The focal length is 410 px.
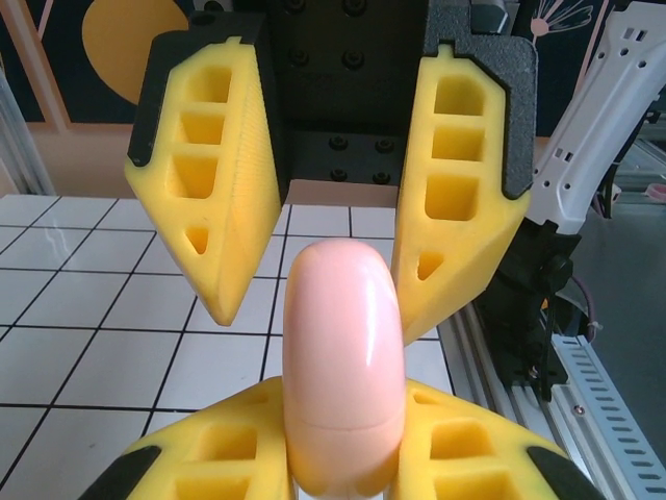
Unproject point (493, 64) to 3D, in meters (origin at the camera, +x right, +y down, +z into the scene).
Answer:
(0.037, -0.042, 0.092)

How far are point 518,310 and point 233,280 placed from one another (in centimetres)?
44.4

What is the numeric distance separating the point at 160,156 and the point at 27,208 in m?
0.748

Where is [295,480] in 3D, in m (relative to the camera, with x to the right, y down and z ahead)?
(-0.006, 0.038, 0.068)

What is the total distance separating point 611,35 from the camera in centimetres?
34.9

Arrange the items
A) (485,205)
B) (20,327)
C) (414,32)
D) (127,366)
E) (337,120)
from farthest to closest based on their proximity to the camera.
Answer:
(20,327), (127,366), (337,120), (414,32), (485,205)

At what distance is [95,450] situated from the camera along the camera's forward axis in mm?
365

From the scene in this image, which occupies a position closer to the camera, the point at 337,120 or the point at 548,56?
the point at 337,120

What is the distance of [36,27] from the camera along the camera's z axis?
61.2 cm

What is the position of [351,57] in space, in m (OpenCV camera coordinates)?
(0.006, -0.057, 0.120)

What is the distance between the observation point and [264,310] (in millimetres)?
508

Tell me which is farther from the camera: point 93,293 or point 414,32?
point 93,293

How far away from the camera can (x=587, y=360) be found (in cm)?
46.0

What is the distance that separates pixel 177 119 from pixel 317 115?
0.056 m

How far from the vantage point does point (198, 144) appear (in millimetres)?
91

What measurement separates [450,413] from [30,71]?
2.705ft

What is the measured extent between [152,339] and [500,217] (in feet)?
1.520

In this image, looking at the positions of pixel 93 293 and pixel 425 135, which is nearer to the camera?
pixel 425 135

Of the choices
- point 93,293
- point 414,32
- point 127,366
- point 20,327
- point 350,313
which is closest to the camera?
point 350,313

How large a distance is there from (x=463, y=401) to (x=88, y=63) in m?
0.767

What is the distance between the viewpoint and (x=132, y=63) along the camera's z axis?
0.640m

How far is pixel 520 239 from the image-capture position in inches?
16.35

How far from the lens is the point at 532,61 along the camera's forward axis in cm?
9.2
